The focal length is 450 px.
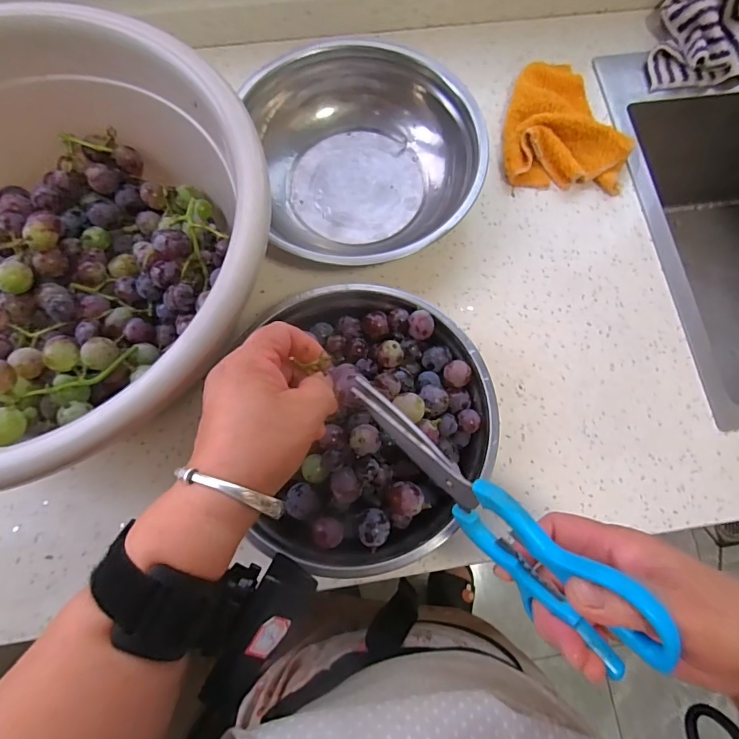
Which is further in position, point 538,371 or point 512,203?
point 512,203

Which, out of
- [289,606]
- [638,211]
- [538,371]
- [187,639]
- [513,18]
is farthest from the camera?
[513,18]

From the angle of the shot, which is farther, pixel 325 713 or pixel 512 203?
pixel 512 203

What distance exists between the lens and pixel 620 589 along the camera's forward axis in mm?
188

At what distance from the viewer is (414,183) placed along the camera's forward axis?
467 mm

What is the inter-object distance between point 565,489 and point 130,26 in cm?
49.6

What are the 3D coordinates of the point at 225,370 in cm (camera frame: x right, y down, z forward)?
(-7.7, 0.0, 24.8)

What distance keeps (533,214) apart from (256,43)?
374 mm

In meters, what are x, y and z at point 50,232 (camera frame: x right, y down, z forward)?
(-0.251, -0.109, 0.373)

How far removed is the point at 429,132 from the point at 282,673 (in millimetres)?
539

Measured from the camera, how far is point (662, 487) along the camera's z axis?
380 mm

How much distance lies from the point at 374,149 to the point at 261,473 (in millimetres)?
388

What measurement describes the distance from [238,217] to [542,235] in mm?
303

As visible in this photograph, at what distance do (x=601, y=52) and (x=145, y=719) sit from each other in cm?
70.5

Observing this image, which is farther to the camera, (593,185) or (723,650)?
(593,185)

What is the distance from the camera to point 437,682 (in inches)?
11.21

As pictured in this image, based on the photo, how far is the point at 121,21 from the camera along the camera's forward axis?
33.8 cm

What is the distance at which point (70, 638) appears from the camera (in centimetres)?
19.6

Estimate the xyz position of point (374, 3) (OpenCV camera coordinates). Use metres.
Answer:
(0.006, -0.406, 0.498)

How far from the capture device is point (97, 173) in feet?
1.360

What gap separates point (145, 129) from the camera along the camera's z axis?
494mm

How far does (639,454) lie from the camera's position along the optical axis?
388 mm

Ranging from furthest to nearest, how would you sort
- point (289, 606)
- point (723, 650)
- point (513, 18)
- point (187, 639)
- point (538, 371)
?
point (513, 18) > point (538, 371) > point (289, 606) > point (187, 639) > point (723, 650)
